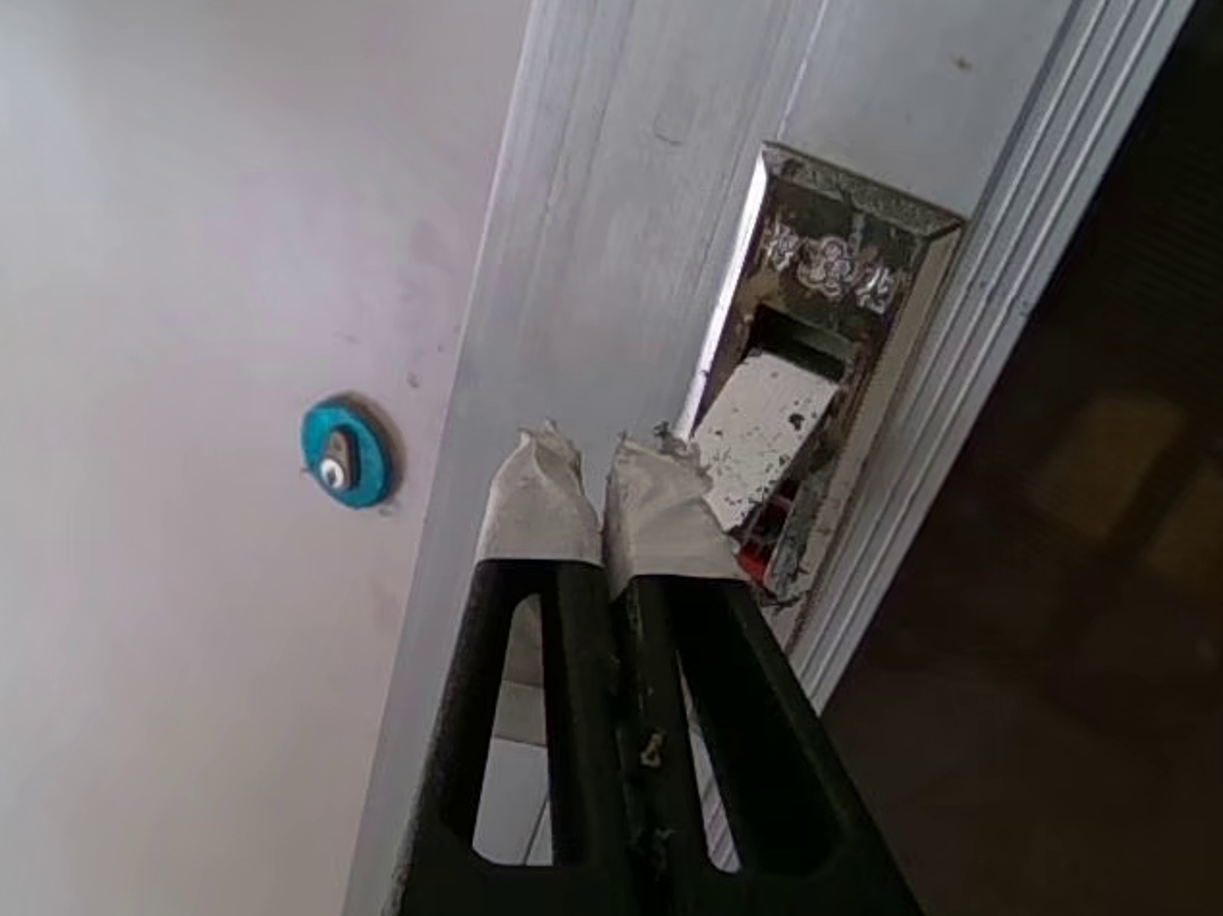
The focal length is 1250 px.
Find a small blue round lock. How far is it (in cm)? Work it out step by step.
Position in the image: (352, 465)
Endpoints: (334, 397), (358, 508)
Span in pixels = √((358 − 334)² + (508 − 397)²) = 114 px
Physical span ≈ 5.2 cm
Depth = focal length × physical span ÷ span in pixels = 1250 × 5.2 ÷ 114 = 57.0 cm
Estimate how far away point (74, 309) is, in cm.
65.2
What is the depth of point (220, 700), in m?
0.699
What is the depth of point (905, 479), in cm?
18.1
